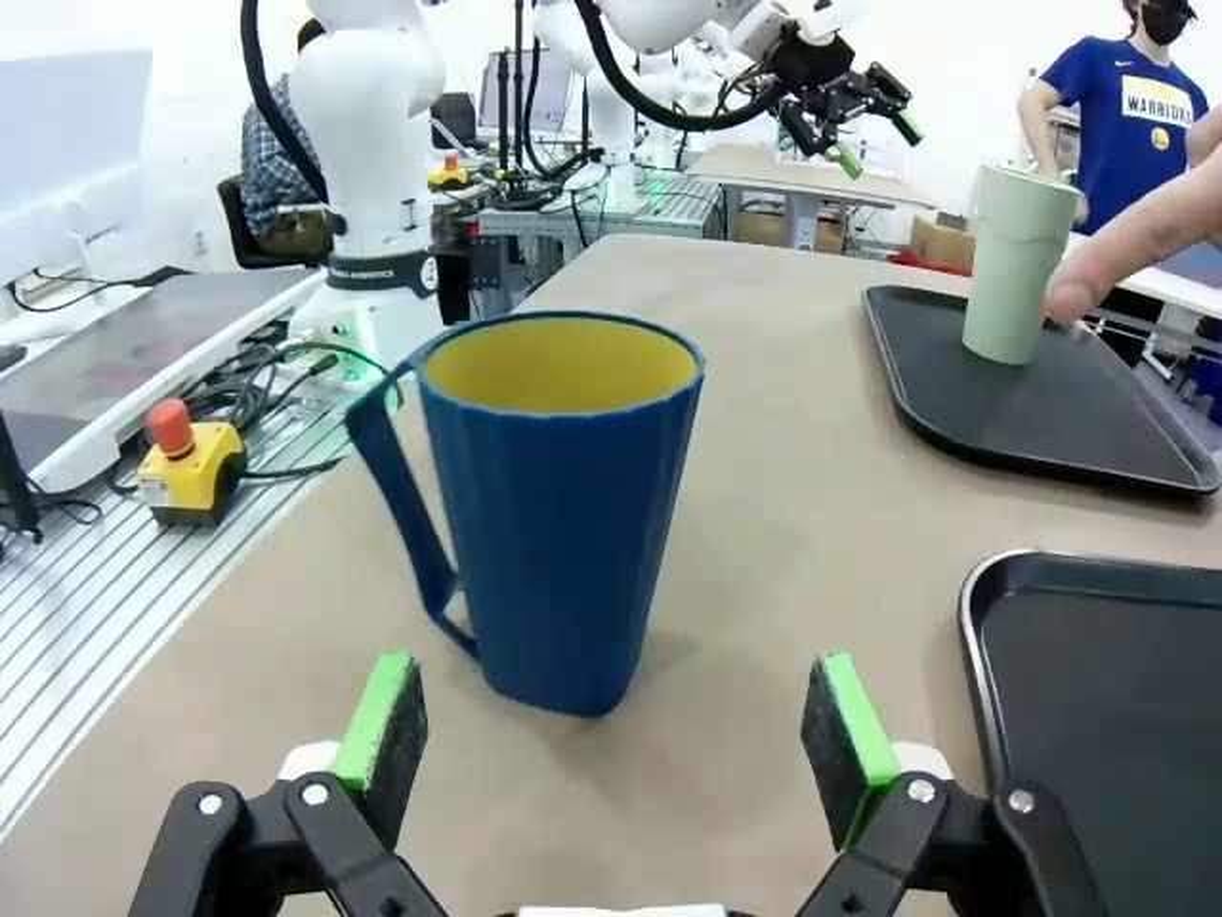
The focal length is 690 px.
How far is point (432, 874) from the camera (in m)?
0.171
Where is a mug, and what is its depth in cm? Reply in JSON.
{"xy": [556, 509], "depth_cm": 17.0}
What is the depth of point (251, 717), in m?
0.214
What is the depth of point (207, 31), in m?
2.093
